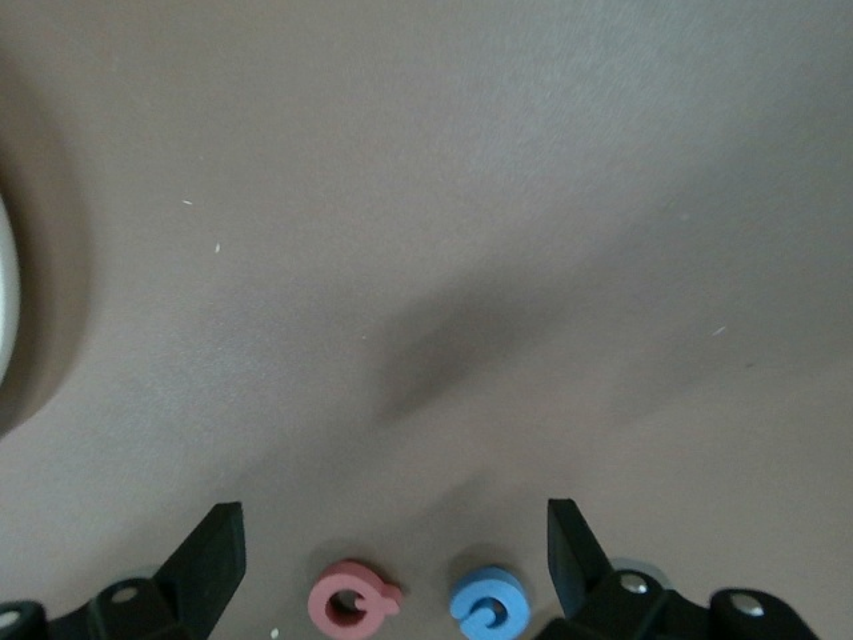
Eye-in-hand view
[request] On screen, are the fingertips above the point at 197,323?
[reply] no
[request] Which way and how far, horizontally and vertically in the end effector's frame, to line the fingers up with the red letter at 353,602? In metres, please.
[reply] left 0.022, then down 0.070
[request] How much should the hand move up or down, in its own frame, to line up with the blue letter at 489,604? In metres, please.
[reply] down 0.065
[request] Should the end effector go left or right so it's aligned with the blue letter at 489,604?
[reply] right
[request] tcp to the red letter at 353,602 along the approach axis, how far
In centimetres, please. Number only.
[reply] 5.3
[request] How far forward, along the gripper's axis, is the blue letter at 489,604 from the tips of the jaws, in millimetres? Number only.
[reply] 45
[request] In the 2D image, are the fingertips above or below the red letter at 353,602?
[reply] above
